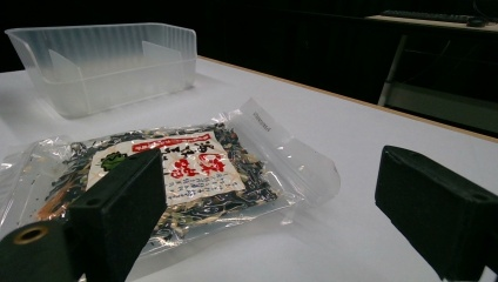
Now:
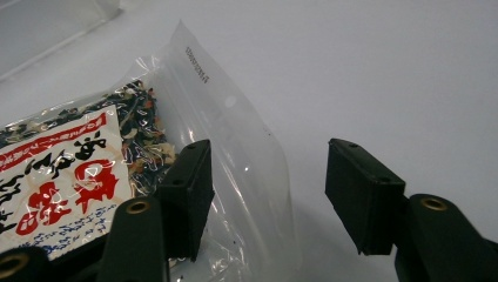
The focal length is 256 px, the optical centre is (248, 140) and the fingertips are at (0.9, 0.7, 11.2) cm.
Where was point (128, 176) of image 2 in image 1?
[231, 164]
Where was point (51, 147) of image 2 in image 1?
[178, 143]
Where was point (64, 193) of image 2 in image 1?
[192, 165]
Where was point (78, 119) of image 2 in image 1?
[190, 134]
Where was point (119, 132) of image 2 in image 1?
[220, 144]
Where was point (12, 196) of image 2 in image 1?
[163, 161]
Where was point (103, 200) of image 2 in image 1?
[218, 171]
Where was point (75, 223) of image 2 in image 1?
[204, 179]
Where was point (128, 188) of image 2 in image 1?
[233, 169]
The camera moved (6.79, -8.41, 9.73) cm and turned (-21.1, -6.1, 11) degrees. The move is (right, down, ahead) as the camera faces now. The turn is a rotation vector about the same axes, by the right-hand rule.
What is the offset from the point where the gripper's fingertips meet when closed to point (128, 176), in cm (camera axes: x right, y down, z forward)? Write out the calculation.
Match in image 1: (231, 164)
Lens distortion: small
Without the rotation = (231, 164) rotated by (21.1, 6.1, -11) degrees = (254, 69)
Shift in x = 254 - 128 = 126 px
Pixels from centre = 254 - 248 = 6 px
Depth = (focal length * move right - pixels from centre * move ahead) / shift = (256 * 6.79 - 6 * 9.73) / 126 = (1738.24 - 58.38) / 126 = 1679.86 / 126 = 13.3 cm
Right of the camera = (x - centre x) * depth / focal length = (128 - 248) * 13.3 / 256 = -6.2 cm
Down from the camera = (y - centre y) * depth / focal length = (176 - 140) * 13.3 / 256 = 1.9 cm
Offset = (right, down, depth) - fingertips = (-6.2, 1.9, 13.3) - (0.9, 0.7, 11.2) = (-7.1, 1.2, 2.1) cm
Is that point where the fingertips would close? no
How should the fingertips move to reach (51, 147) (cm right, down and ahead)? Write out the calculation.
Match in image 1: (178, 143)
Lens distortion: small
Without the rotation = (178, 143) rotated by (21.1, 6.1, -11) degrees = (196, 58)
Shift in x = 196 - 51 = 145 px
Pixels from centre = 196 - 248 = -52 px
Depth = (focal length * move right - pixels from centre * move ahead) / shift = (256 * 6.79 - (-52) * 9.73) / 145 = (1738.24 - (-505.96)) / 145 = 2244.2 / 145 = 15.5 cm
Right of the camera: about -12.1 cm
Down from the camera: about 0.4 cm
Offset = (right, down, depth) - fingertips = (-12.1, 0.4, 15.5) - (0.9, 0.7, 11.2) = (-13.0, -0.3, 4.3) cm
Is that point where the fingertips would close? no
